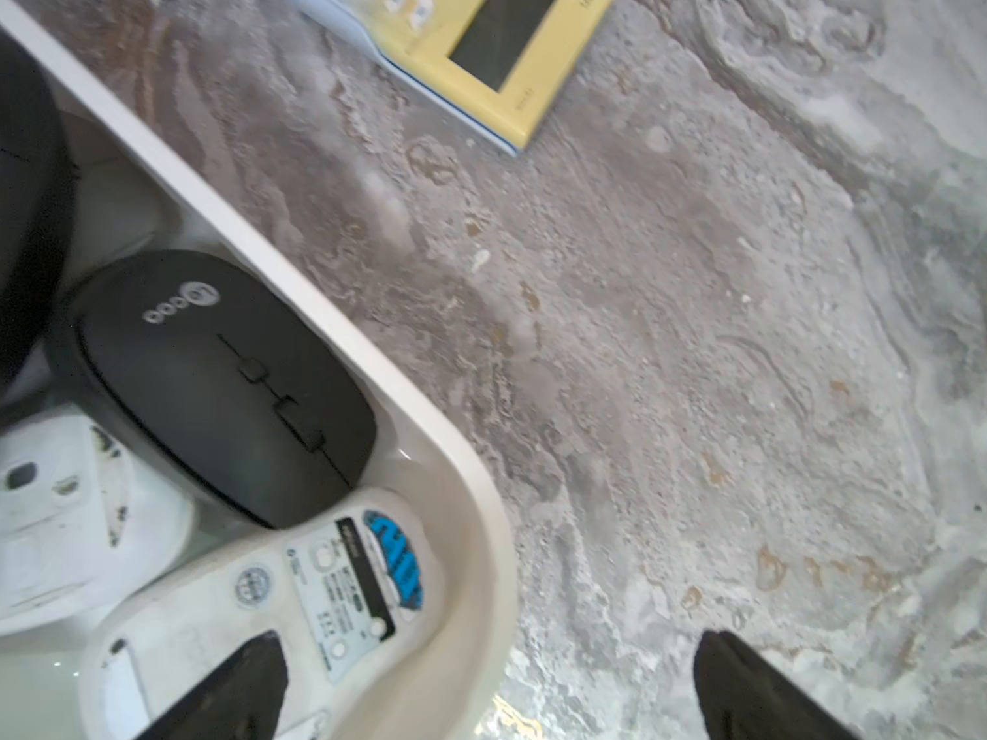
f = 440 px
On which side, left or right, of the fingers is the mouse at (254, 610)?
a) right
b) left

b

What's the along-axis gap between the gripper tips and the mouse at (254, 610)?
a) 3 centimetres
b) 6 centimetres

a

